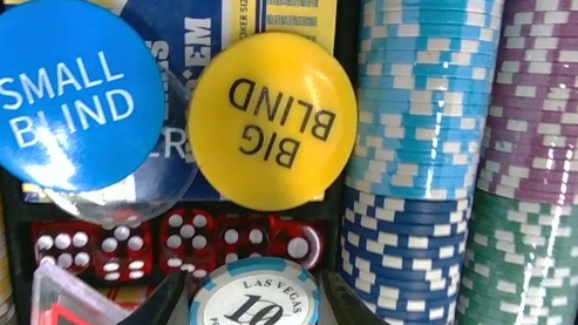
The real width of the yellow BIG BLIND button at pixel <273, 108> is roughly 5 centimetres.
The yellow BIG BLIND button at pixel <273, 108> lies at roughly 14 centimetres from the camera.
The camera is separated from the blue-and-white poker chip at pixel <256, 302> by 15 centimetres.
